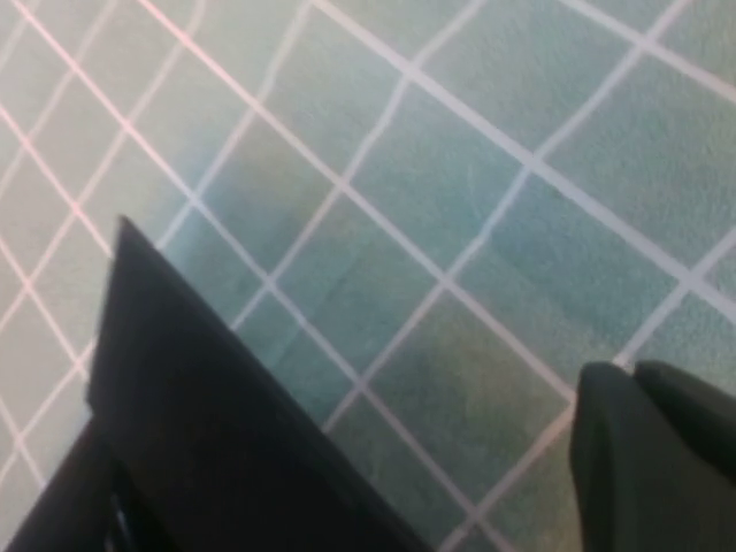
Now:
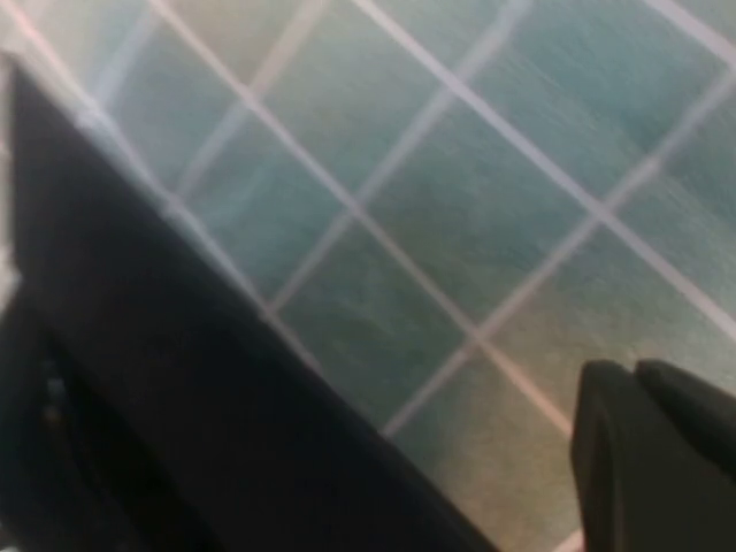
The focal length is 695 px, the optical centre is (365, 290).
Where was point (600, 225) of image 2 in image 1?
hidden
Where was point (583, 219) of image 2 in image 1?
[563, 408]
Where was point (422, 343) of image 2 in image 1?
[423, 517]
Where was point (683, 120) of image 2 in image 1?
[647, 323]
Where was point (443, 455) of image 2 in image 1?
out of view
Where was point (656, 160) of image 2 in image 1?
[625, 357]
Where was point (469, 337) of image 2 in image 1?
[468, 515]
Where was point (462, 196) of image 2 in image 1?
[457, 380]
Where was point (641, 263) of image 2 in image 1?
hidden
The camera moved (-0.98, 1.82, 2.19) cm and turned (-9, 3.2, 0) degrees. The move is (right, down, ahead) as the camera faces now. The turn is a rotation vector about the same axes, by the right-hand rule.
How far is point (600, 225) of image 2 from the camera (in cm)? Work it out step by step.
Same point in image 1: hidden, so can't triangulate
Depth ~ 16.2 cm
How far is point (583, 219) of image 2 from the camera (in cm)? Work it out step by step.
Same point in image 1: (563, 408)
Lens distortion: small
Without the rotation = (563, 408) rotated by (9, -3.2, 0) degrees = (519, 297)
Disparity in y = 297 - 219 = 78 px
Pixels from centre = 297 - 290 = 7 px
Depth = (focal length * move down - pixels from centre * move ahead) / disparity = (695 * 1.82 - 7 * 2.19) / 78 = (1264.9 - 15.33) / 78 = 1249.57 / 78 = 16.0 cm
